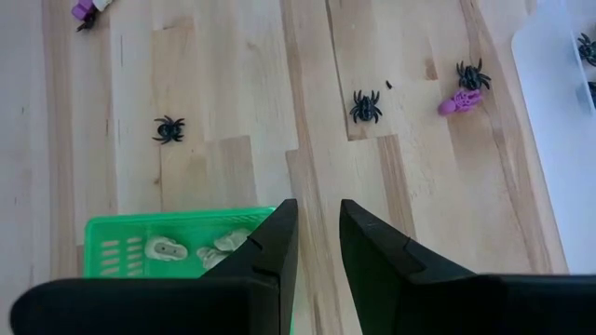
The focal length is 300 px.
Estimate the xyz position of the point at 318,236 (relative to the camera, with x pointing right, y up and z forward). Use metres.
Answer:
(0.020, -0.061, 0.258)

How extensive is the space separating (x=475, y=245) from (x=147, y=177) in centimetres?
29.3

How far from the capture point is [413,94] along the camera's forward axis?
0.873ft

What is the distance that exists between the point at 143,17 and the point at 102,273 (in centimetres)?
24.6

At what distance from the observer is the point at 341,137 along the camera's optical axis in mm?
268

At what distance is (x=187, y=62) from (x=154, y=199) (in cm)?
13.5

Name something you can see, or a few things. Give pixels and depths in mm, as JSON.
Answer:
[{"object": "green tray", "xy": [122, 232], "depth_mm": 243}]

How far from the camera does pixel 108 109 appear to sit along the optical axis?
295mm

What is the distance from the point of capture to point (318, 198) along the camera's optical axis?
26.3 cm

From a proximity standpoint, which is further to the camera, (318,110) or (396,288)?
(318,110)

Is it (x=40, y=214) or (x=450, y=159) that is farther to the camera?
(x=40, y=214)

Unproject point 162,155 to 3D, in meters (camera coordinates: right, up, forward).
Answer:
(-0.124, 0.009, 0.283)

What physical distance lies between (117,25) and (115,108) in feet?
0.29

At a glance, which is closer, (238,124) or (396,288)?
(396,288)

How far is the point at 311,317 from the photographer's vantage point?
250mm

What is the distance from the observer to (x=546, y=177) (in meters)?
0.24

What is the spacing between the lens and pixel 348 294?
25.0cm

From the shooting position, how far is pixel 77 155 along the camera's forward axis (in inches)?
11.49
